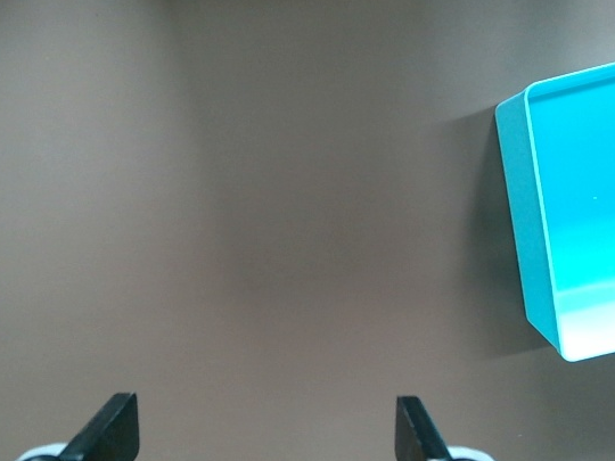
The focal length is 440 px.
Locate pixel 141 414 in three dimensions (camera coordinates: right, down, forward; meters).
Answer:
(-0.239, 0.266, 0.618)

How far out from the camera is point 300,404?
0.62m

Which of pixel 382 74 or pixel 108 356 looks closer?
pixel 382 74

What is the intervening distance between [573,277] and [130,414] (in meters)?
0.62

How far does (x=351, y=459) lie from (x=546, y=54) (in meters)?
0.60

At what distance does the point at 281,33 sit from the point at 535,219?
375 millimetres

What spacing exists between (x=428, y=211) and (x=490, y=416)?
31.2 cm

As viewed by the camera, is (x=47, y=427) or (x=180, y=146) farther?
(x=47, y=427)

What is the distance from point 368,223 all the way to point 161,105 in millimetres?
305

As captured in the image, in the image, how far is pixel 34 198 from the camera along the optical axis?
1.882 feet

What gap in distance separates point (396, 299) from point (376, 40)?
0.33 m

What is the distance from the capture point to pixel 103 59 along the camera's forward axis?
550mm

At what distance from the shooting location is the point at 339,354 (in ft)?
1.99

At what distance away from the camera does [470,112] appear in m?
0.56

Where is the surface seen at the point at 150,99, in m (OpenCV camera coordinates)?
(-0.198, -0.165, 0.557)

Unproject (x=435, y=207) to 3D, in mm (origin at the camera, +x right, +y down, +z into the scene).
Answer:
(167, -30, 581)

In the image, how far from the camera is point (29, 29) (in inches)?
21.44

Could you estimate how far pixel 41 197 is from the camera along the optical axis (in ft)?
1.88

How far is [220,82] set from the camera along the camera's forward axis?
1.822ft

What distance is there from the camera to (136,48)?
1.800 feet

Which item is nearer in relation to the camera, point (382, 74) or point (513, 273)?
point (382, 74)
